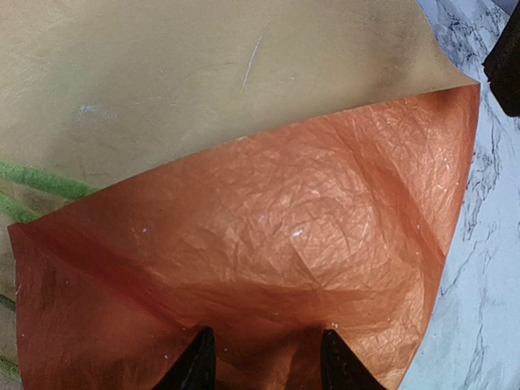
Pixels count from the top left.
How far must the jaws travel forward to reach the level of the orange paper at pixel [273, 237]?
Roughly 26 millimetres.
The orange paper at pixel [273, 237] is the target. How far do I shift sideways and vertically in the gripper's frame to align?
Right 2 millimetres / up 31 millimetres.
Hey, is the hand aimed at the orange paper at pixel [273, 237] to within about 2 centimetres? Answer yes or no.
No.
